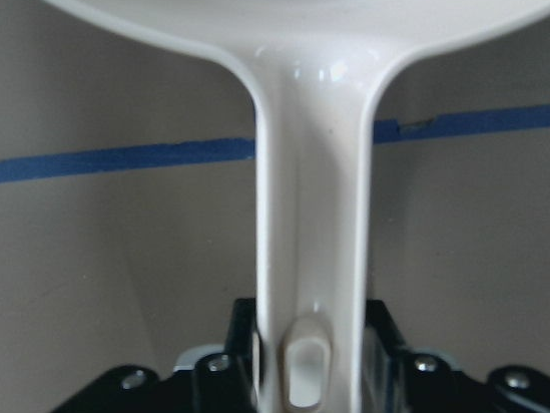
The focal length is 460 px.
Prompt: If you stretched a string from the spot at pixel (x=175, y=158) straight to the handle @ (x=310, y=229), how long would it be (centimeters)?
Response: 6.9 centimeters

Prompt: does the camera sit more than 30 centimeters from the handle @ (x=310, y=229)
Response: no

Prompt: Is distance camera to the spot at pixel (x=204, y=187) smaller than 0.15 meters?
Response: no

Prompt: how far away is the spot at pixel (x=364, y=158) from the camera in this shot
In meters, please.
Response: 0.150 meters

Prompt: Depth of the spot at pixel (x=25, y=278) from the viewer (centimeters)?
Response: 20.5 centimeters

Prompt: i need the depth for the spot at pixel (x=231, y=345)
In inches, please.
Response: 4.6 inches

